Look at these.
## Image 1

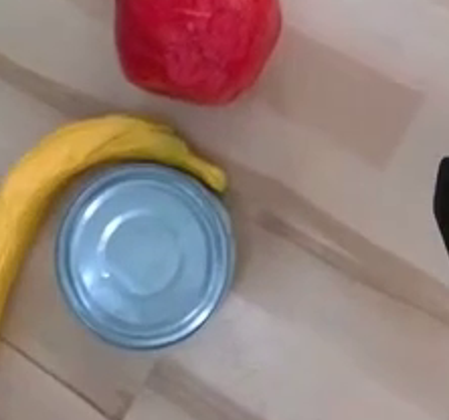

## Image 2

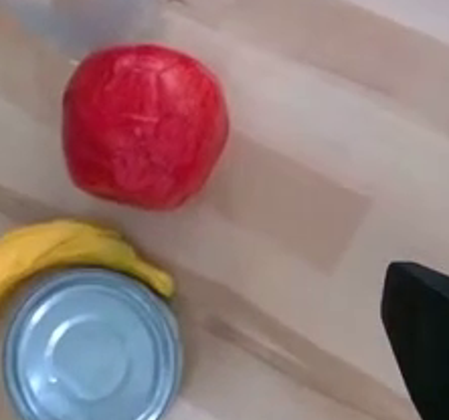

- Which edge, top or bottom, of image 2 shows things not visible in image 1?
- Top
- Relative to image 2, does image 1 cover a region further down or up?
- Down
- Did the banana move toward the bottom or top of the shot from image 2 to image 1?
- Top
